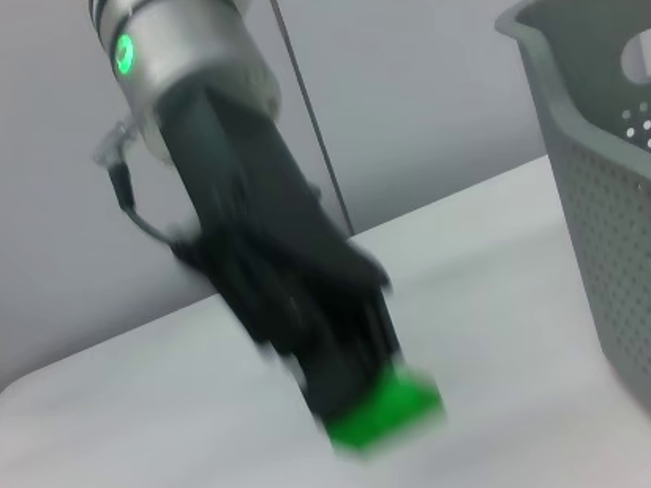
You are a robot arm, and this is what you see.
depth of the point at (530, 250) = 67 cm
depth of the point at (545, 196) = 74 cm
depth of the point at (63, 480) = 59 cm
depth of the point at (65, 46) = 72 cm
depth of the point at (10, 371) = 77 cm
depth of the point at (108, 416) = 65 cm
